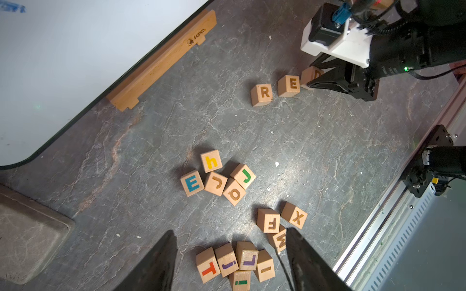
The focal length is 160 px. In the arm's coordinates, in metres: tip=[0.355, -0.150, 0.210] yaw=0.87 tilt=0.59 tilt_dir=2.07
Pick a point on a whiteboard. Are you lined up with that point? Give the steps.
Whiteboard: pixel (71, 44)
Going straight down, the gripper lands at: (206, 187)
Error right in the image ≈ -0.140 m
Error up in the image ≈ 0.147 m
Image right, in the arm's axes = (cos(yaw), sin(yaw)) = (cos(0.87), sin(0.87)) = (0.645, 0.764)
Image up, in the arm's axes = (-sin(yaw), cos(yaw)) = (-0.764, 0.645)
Move = error right * image right + error up * image up = -0.140 * (0.645, 0.764) + 0.147 * (-0.764, 0.645) = (-0.203, -0.012) m
Goal = tip + move = (0.355, -0.150) + (-0.203, -0.012) = (0.152, -0.162) m
Length of the move = sqrt((-0.203)^2 + (-0.012)^2) = 0.203 m
Lined up (within 0.02 m)? 0.203 >= 0.02, so no
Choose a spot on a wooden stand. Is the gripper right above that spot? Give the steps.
Wooden stand: pixel (123, 95)
Going straight down, the gripper lands at: (206, 187)
Error right in the image ≈ -0.109 m
Error up in the image ≈ 0.119 m
Image right, in the arm's axes = (cos(yaw), sin(yaw)) = (cos(0.87), sin(0.87)) = (0.645, 0.764)
Image up, in the arm's axes = (-sin(yaw), cos(yaw)) = (-0.764, 0.645)
Move = error right * image right + error up * image up = -0.109 * (0.645, 0.764) + 0.119 * (-0.764, 0.645) = (-0.161, -0.007) m
Goal = tip + move = (0.355, -0.150) + (-0.161, -0.007) = (0.194, -0.157) m
Length of the move = sqrt((-0.161)^2 + (-0.007)^2) = 0.161 m
Lined up (within 0.02 m)? 0.161 >= 0.02, so no
